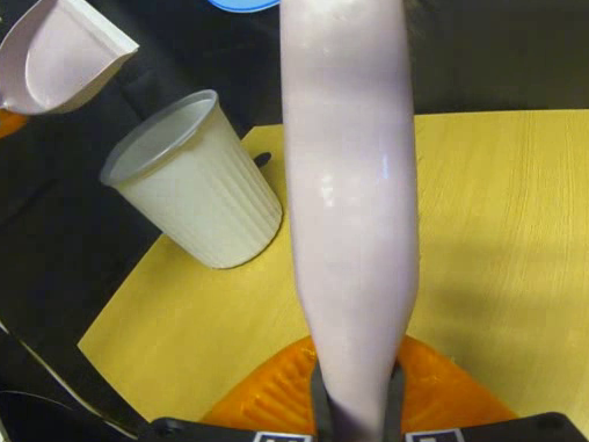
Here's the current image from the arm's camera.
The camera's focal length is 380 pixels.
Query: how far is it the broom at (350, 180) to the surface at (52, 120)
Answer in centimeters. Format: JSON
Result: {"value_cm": 87.7}
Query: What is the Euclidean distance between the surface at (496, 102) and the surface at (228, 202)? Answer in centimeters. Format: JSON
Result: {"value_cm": 45.7}
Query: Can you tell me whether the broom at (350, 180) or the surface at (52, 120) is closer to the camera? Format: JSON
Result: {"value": "broom at (350, 180)"}
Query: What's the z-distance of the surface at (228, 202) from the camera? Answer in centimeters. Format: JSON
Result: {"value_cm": 48.8}
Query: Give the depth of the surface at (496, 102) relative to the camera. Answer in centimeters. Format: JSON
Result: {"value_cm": 51.1}
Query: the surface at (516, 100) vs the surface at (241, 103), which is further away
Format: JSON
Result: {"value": "surface at (241, 103)"}
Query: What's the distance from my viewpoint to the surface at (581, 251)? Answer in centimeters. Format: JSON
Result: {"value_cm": 30.4}
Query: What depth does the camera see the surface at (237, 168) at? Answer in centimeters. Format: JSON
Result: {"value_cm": 48.3}
